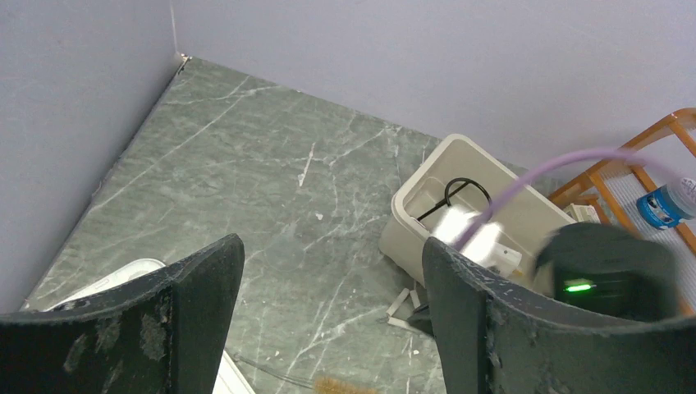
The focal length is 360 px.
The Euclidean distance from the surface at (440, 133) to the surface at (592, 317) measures 73.3cm.
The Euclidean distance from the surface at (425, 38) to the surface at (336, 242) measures 37.6cm.
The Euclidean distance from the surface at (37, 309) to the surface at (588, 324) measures 57.1cm.
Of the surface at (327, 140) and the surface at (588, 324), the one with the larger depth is the surface at (327, 140).
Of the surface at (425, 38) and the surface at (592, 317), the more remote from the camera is the surface at (425, 38).
